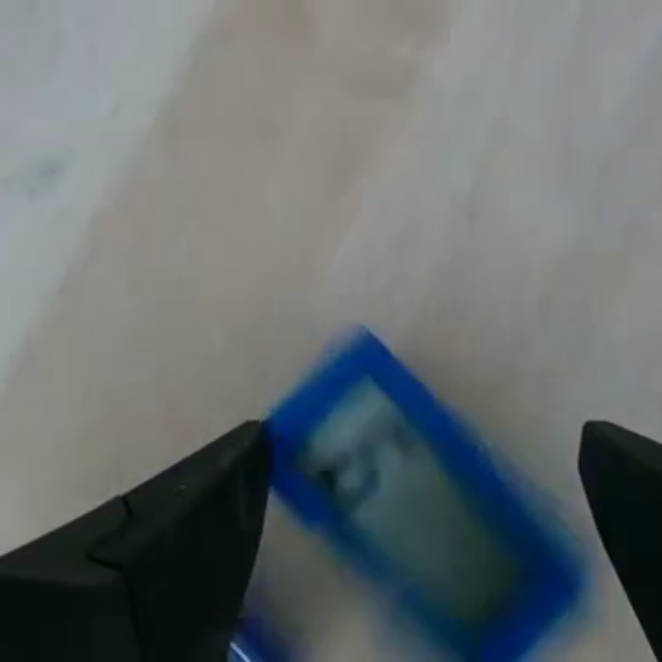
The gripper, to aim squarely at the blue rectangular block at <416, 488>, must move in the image down.
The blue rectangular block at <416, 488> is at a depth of 12 cm.
